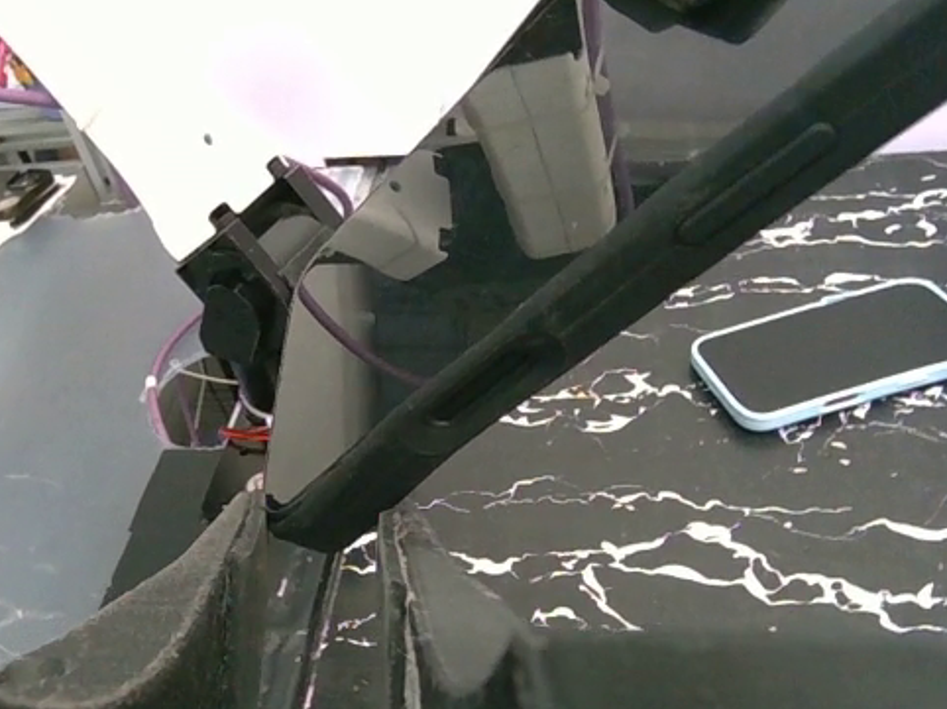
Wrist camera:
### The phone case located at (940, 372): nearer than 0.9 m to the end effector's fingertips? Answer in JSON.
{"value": true}

